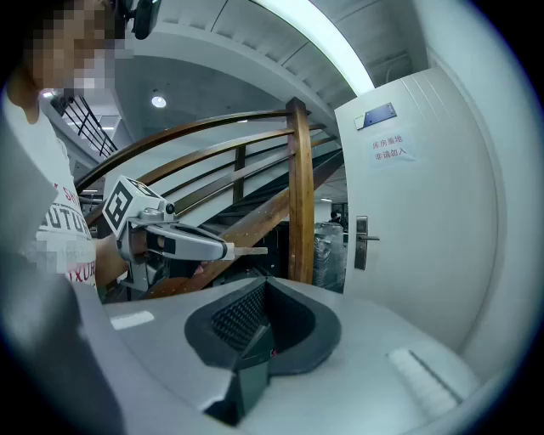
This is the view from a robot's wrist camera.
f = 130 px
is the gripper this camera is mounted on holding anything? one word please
no

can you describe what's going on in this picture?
a person on the left holds a white and grey hand-held device with a black and white square marker on it, over a pale tabletop. behind it is a staircase with brown wooden railings, and on the right is a white door with a paper notice in red writing. the view is a wide fisheye one, with the person's face blurred out.

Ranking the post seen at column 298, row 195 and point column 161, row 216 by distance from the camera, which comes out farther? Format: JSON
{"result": "post seen at column 298, row 195"}

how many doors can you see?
just one

